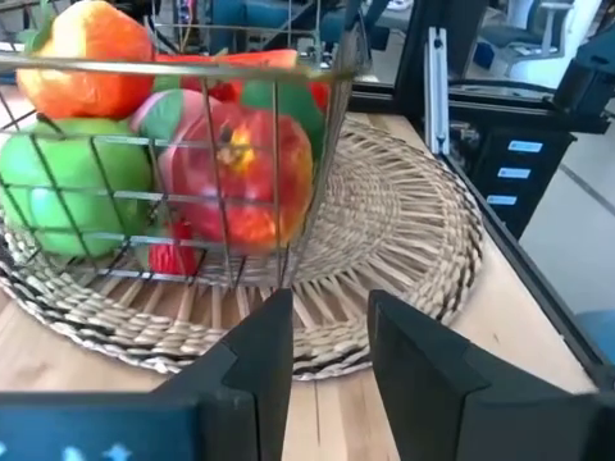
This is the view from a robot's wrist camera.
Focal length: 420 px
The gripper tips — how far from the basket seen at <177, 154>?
about 12.9 cm
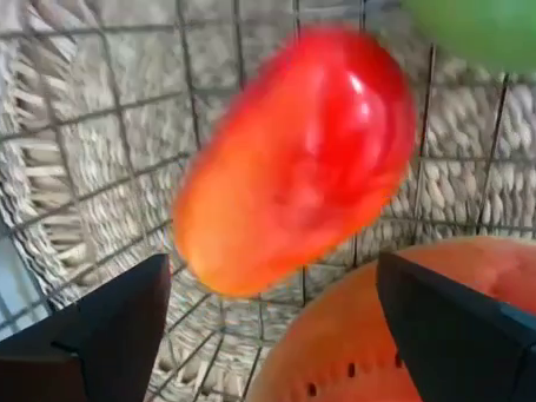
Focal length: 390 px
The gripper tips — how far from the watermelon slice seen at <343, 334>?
about 4.2 cm
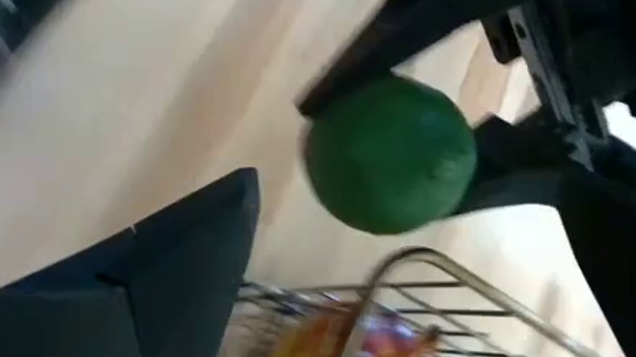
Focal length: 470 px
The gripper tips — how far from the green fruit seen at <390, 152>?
about 2.1 cm
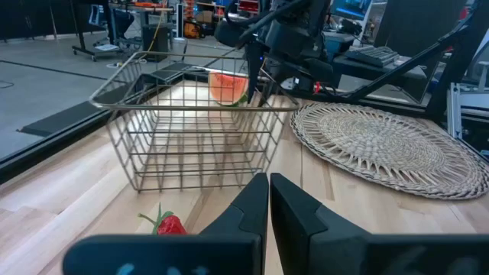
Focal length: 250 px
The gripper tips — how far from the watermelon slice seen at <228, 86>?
about 39.6 cm
